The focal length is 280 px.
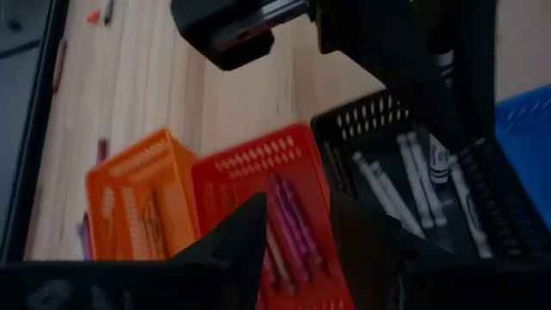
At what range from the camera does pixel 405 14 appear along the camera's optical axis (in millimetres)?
104

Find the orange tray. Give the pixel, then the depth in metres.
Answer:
(138,207), 0.315 metres

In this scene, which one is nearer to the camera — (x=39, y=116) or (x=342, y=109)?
(x=342, y=109)

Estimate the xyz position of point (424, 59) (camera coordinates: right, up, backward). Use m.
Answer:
(0.057, 0.038, -0.107)

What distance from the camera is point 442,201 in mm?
222

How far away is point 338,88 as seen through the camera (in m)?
0.278

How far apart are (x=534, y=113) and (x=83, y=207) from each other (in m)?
0.467

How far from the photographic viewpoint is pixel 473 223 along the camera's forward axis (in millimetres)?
209

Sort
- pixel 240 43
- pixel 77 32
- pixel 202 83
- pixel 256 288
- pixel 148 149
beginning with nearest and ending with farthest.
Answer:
pixel 256 288 → pixel 240 43 → pixel 148 149 → pixel 202 83 → pixel 77 32

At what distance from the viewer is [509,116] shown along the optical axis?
0.622 ft

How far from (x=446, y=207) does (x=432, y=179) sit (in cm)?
2.4

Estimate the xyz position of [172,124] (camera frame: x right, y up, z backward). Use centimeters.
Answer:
(-12.7, 4.0, -33.6)

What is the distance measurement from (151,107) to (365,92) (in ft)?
0.850

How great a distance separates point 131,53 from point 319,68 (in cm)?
27.4

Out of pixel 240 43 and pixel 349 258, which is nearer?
pixel 349 258

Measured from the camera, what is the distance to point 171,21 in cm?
37.7

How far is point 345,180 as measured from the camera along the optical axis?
23.6cm

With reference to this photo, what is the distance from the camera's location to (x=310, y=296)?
0.237 metres
